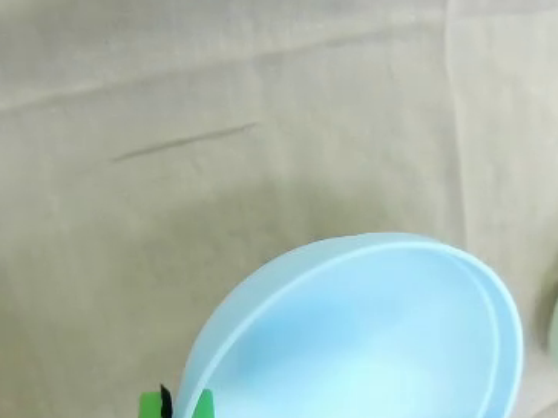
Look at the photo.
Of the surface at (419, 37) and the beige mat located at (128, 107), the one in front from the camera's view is the beige mat located at (128, 107).
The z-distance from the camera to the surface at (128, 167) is 169 millimeters.
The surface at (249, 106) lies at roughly 180 millimeters from the camera.
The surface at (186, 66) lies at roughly 167 millimeters from the camera.
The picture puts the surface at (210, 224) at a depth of 184 millimeters.
